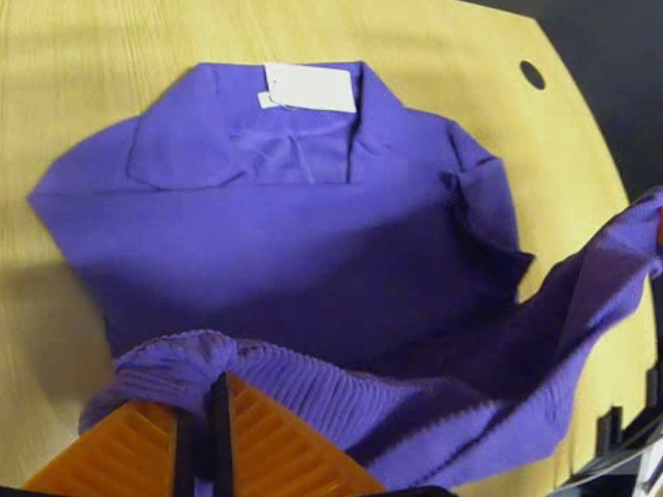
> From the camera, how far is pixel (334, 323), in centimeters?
It's 35.0 centimeters away.
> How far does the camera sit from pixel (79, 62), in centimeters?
That's 31.9 centimeters.
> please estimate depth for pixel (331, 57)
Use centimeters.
The depth is 43.6 centimeters.
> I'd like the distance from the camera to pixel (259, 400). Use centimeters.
Close to 13.1 centimeters.
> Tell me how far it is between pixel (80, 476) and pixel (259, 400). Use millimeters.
Roughly 61 millimeters.
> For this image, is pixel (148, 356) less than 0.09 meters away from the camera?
Nope
